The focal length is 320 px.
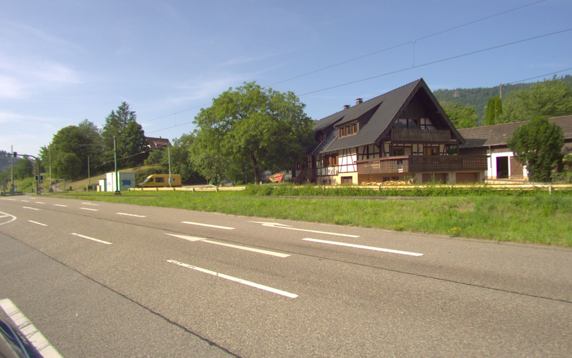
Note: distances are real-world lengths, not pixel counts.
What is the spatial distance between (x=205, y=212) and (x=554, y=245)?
10747 millimetres

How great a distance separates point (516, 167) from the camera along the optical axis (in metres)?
30.0

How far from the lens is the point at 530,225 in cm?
764

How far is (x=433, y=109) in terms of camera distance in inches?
1183

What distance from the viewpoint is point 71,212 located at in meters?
14.0

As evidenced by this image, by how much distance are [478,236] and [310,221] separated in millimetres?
4554

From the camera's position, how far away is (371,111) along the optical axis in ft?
105

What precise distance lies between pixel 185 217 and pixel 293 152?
2719cm

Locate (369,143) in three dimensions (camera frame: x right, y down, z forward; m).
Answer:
(7.78, -3.22, 30.65)

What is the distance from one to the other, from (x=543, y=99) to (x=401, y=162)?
31470mm

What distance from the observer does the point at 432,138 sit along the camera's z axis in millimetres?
29398

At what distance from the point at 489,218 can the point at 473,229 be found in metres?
0.72

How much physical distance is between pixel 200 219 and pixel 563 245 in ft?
31.4

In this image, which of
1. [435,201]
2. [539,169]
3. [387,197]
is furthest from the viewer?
[539,169]

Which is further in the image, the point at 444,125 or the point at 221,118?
the point at 221,118

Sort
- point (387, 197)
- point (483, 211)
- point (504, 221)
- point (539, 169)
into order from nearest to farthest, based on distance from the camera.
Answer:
point (504, 221) < point (483, 211) < point (387, 197) < point (539, 169)

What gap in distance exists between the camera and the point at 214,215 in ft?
39.8

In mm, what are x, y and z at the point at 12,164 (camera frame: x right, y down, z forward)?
(-49741, -2602, 56659)

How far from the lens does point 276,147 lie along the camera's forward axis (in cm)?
3718

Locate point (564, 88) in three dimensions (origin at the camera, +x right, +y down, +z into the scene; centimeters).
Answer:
(3714, -1172, 4460)

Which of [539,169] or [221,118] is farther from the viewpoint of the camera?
[221,118]

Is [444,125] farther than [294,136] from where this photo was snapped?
No

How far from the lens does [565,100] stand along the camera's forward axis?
46.0 m
